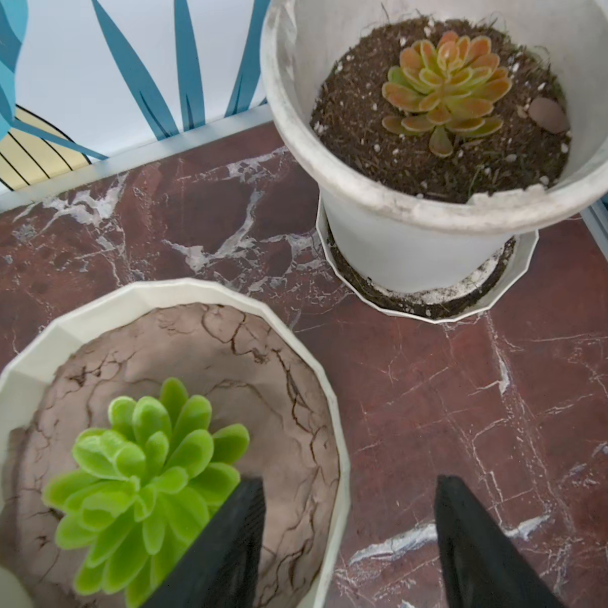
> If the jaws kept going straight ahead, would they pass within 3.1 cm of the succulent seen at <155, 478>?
Nope
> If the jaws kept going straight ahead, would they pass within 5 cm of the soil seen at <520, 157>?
Nope
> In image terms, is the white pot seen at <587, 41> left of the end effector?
Nope
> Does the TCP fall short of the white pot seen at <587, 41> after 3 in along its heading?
Yep
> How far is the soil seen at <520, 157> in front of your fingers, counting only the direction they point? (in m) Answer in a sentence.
Looking down the gripper's axis, the fingertips are behind the soil seen at <520, 157> by 0.123 m.
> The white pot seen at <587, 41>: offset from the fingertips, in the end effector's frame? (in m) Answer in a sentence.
In the end effector's own frame, reaching the white pot seen at <587, 41> takes a move of 0.115 m right, 0.118 m up and 0.139 m forward.
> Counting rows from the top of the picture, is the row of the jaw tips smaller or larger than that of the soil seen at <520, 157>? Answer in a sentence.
The row number is larger for the jaw tips.
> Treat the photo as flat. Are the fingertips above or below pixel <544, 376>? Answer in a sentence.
In the photo, the fingertips are below pixel <544, 376>.
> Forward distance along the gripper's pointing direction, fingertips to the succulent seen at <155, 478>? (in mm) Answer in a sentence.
Depth-wise, along the approach, the succulent seen at <155, 478> lies in front of the fingers by 15 mm.
